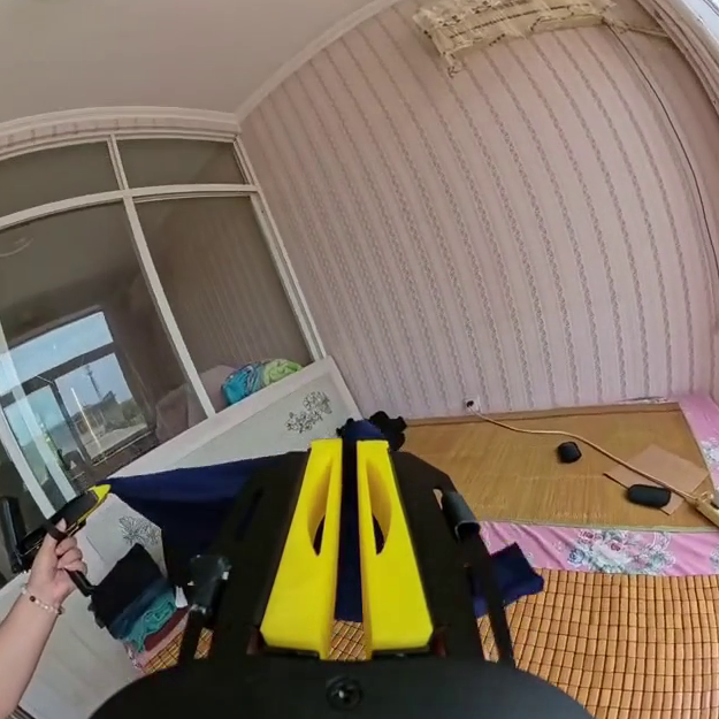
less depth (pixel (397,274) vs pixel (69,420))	pixel (69,420)
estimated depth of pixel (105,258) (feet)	4
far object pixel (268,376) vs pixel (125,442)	pixel (268,376)
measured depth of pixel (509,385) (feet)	5
